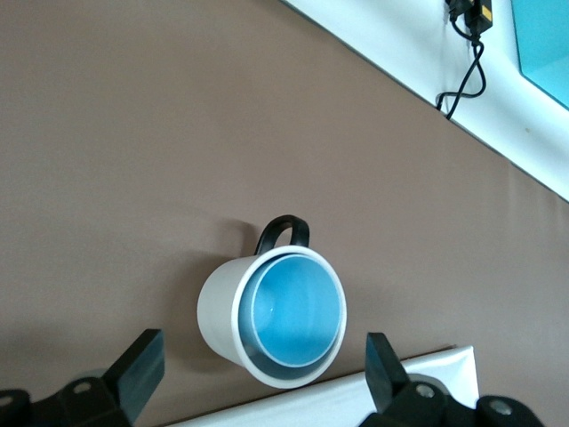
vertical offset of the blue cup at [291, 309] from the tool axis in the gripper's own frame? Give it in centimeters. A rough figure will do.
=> Move 3 cm down.
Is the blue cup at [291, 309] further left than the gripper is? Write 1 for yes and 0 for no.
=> 0
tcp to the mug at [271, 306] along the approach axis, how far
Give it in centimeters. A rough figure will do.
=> Something like 14 cm.
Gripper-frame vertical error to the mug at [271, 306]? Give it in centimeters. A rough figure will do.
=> Move 3 cm down.
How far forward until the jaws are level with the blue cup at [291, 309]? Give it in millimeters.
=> 129 mm along the approach axis.
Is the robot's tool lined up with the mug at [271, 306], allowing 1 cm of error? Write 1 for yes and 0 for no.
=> 0
